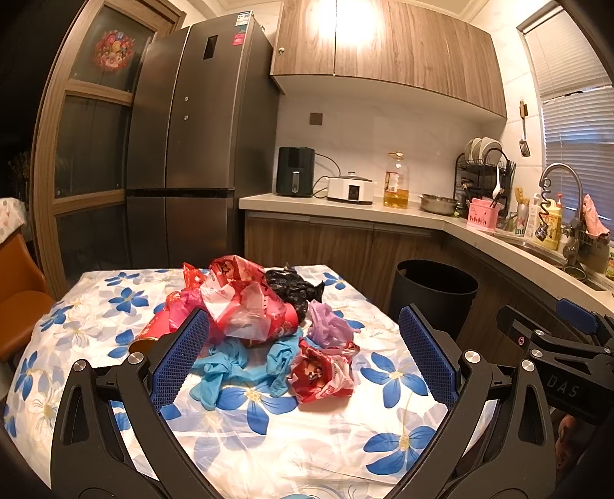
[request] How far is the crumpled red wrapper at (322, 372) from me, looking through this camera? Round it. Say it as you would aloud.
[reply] Twenty-five centimetres.
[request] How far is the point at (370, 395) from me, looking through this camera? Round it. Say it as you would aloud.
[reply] Twenty-six centimetres.
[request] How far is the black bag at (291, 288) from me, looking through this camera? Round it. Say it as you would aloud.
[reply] Forty centimetres.
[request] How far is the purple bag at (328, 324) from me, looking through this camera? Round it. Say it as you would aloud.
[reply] Thirty-three centimetres.
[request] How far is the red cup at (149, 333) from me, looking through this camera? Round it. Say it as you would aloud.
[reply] Twenty-three centimetres.
